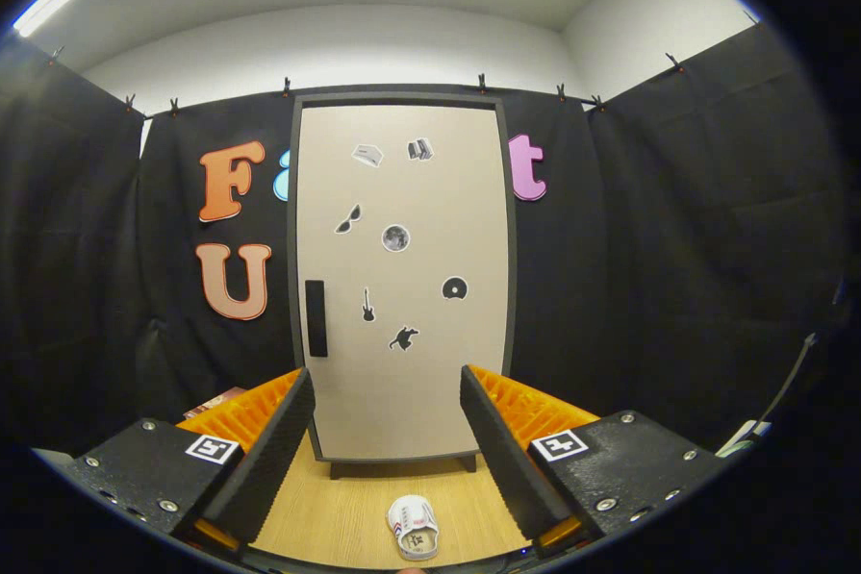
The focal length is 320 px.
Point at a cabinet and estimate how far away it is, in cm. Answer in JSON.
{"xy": [401, 287], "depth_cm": 49.7}
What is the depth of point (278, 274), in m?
0.981
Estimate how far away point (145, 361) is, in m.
0.819
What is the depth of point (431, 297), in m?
0.498
